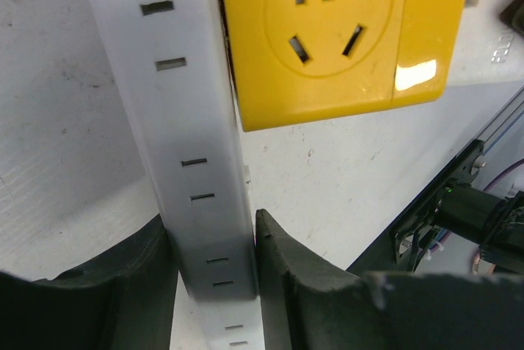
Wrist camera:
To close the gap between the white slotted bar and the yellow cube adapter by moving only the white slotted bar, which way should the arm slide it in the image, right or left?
right
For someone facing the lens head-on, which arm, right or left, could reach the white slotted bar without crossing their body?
right
